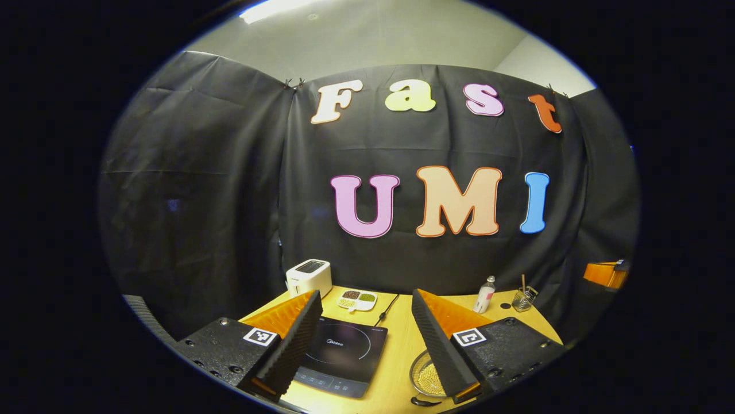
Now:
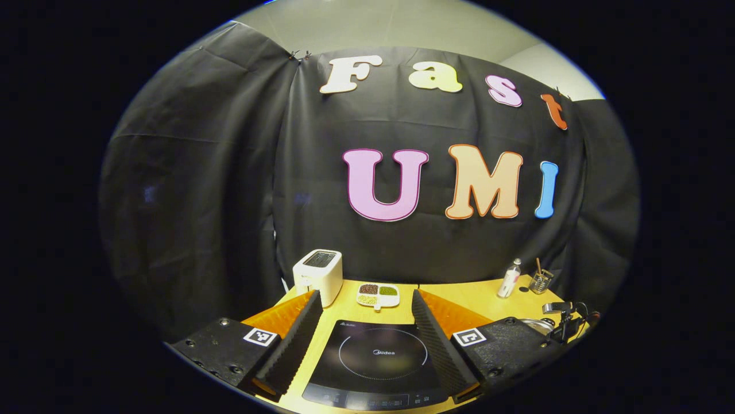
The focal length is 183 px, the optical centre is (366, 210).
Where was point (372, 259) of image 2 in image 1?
[357, 270]
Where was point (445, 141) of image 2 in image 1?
[417, 163]
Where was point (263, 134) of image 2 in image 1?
[267, 162]
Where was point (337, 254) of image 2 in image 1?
[326, 263]
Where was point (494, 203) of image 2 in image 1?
[468, 221]
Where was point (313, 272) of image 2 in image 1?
[302, 277]
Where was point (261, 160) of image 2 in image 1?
[267, 185]
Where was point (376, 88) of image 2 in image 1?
[356, 116]
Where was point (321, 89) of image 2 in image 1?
[312, 120]
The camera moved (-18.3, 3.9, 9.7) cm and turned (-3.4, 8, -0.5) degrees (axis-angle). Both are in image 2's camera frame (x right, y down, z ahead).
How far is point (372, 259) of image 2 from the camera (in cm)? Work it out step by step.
In image 1: (357, 270)
Lens distortion: too large to triangulate
Depth ~ 72.2 cm
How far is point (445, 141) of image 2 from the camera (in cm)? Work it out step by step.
In image 1: (417, 163)
Lens distortion: too large to triangulate
Depth ~ 57.9 cm
